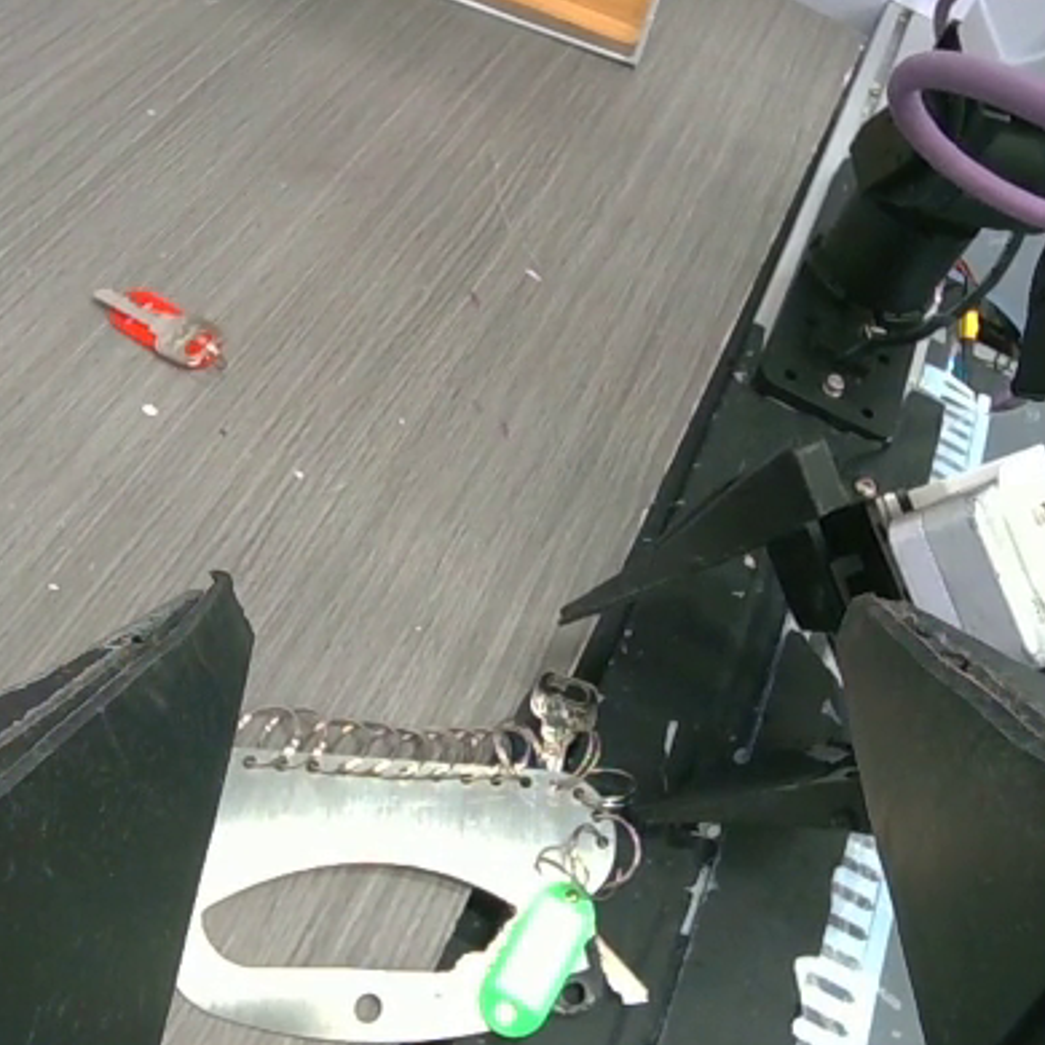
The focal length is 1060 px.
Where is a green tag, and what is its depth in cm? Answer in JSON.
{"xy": [531, 968], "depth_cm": 31.9}
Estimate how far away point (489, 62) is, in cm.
57.8
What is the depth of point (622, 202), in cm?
54.4
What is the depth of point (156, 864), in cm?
11.5
